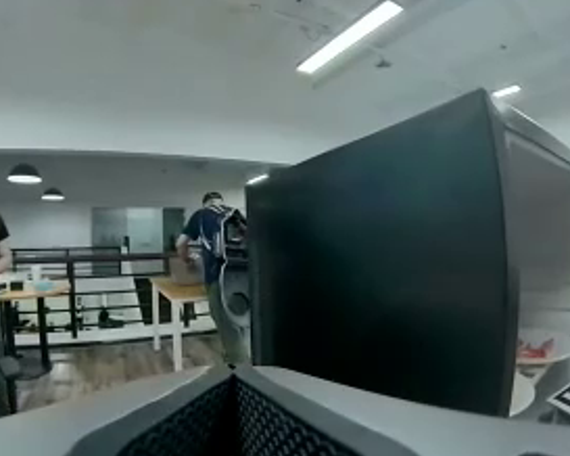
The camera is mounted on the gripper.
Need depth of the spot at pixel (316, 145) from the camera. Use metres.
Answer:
approx. 4.42m
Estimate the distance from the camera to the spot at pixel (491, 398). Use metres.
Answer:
approx. 0.18m
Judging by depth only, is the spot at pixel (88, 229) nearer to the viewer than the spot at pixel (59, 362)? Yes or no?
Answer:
no
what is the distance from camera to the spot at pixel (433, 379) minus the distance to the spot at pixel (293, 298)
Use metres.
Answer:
approx. -0.15m
